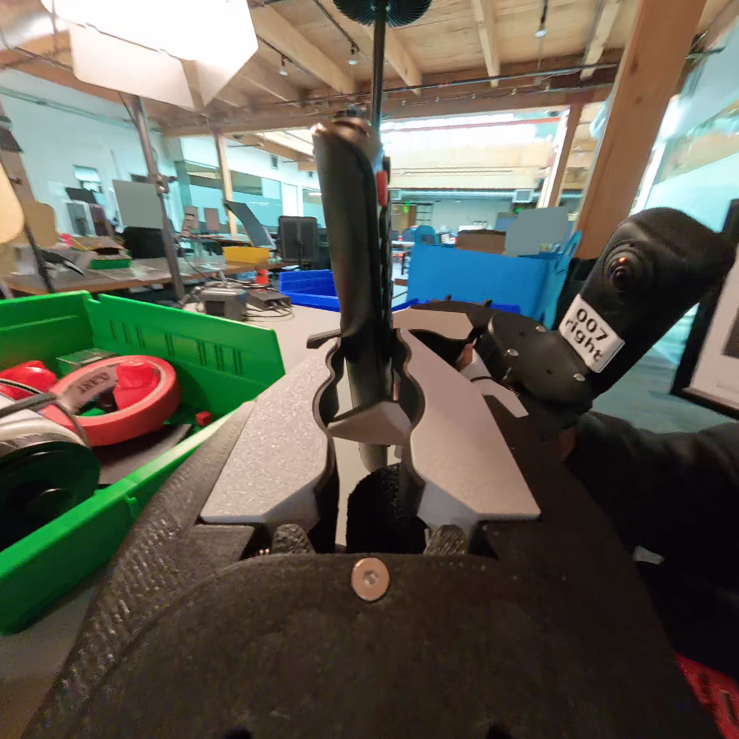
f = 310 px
Can you tell how far pixel (54,146) is from the camera? Answer in centimeters. Number only.
489.1
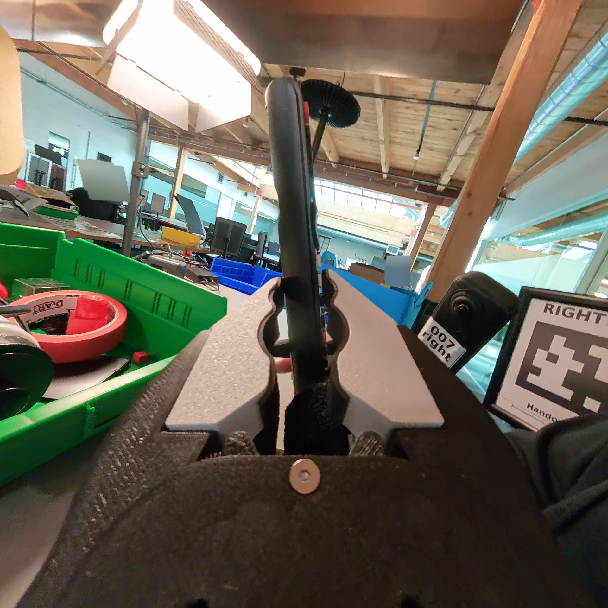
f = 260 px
Can you tell how far pixel (507,376) is from the camera? Answer in centimeters. Number only.
59.2
